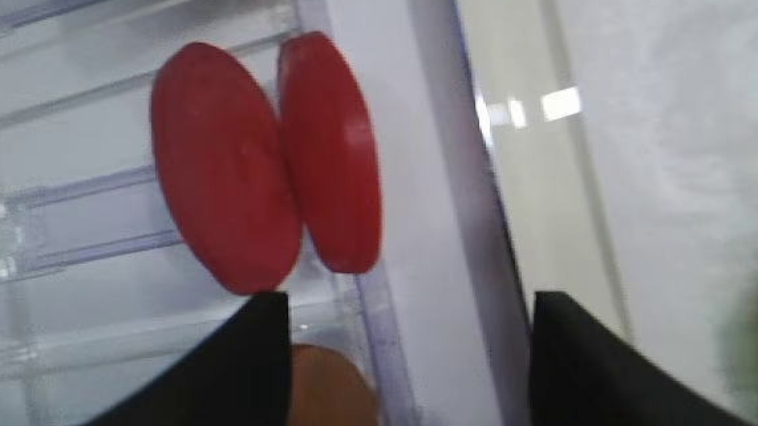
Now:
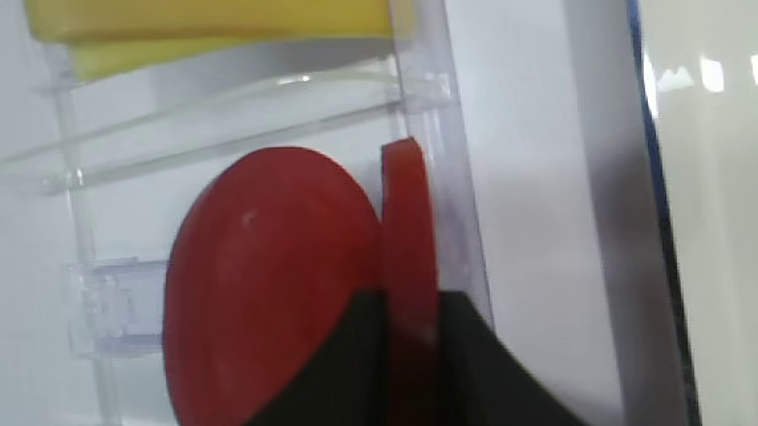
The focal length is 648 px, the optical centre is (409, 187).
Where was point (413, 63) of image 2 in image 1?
[296, 3]
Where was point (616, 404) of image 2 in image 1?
[449, 227]
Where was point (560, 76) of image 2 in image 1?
[400, 8]
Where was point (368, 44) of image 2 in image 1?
out of view
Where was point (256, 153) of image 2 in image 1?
[192, 45]
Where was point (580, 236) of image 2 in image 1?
[420, 116]
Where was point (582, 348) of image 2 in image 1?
[425, 193]
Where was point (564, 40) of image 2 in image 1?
out of view
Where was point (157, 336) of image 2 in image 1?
[71, 252]
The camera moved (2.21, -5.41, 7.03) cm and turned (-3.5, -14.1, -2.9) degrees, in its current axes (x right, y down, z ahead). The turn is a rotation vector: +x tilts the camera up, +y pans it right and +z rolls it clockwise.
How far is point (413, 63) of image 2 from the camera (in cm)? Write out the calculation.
In image 1: (296, 3)
Lens distortion: small
Without the rotation = (296, 3) rotated by (3.5, 14.1, 2.9) degrees = (467, -40)
Parallax in y = -40 - 63 = -103 px
Pixels from centre = -40 - 187 = -227 px
Depth = (focal length * move down - pixels from centre * move ahead) / parallax = (648 * (-5.41) - (-227) * 7.03) / (-103) = (-3505.68 - (-1595.81)) / (-103) = -1909.87 / (-103) = 18.5 cm
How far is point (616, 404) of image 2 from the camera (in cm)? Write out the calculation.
In image 1: (449, 227)
Lens distortion: small
Without the rotation = (449, 227) rotated by (3.5, 14.1, 2.9) degrees = (613, 194)
Parallax in y = 194 - 404 = -210 px
Pixels from centre = 194 - 187 = 7 px
Depth = (focal length * move down - pixels from centre * move ahead) / parallax = (648 * (-5.41) - 7 * 7.03) / (-210) = (-3505.68 - 49.21) / (-210) = -3554.89 / (-210) = 16.9 cm
